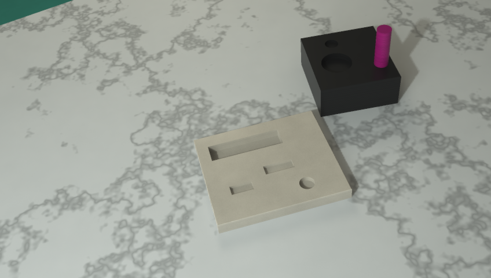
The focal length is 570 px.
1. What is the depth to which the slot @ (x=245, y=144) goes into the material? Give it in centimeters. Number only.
0.9
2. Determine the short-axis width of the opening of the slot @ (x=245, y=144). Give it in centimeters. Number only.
1.9
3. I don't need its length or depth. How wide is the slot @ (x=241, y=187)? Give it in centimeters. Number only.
1.0
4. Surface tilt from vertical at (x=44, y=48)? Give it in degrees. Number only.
90
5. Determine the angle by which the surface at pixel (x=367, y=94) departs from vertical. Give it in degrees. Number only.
0
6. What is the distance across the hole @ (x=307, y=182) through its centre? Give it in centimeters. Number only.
1.4
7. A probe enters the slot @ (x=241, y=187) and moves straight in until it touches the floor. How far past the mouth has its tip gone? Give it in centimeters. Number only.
0.3
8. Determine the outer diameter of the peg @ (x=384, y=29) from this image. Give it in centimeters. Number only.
1.4
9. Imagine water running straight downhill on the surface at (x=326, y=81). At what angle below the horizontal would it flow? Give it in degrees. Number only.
0
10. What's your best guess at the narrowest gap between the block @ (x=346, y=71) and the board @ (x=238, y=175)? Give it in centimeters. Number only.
0.9
